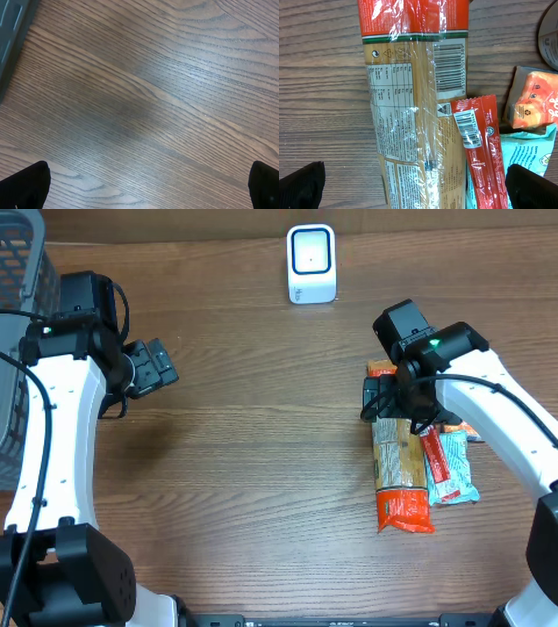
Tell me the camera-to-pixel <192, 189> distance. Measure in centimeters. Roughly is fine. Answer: 28
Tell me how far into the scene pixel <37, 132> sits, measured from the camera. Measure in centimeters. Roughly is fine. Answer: 26
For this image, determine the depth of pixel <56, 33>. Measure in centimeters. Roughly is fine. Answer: 24
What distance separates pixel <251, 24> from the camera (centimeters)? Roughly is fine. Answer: 24
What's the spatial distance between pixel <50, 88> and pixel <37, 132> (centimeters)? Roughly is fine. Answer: 6
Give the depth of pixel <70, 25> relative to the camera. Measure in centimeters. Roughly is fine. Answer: 24
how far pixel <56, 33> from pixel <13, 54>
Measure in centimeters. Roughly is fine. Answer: 6
